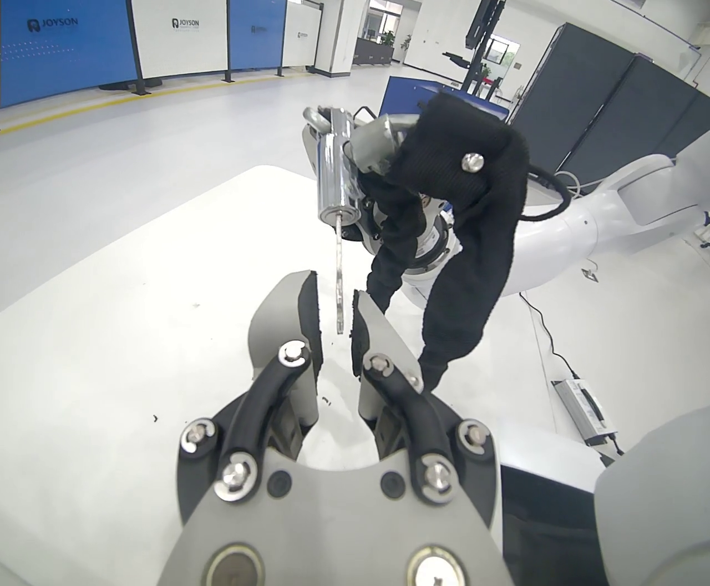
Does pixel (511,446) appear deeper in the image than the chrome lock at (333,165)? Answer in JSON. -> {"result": true}
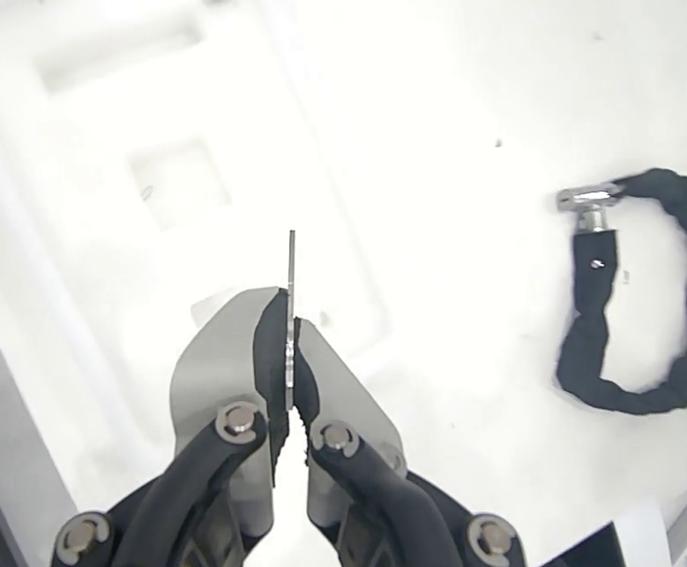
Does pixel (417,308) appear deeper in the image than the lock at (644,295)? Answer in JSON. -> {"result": false}
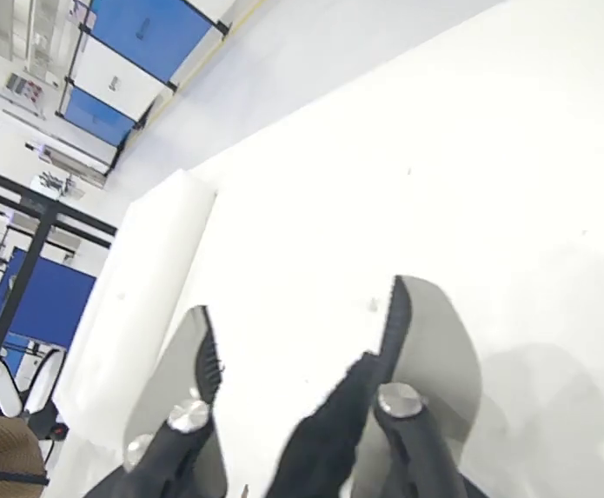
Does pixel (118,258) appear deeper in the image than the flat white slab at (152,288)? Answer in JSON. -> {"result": true}
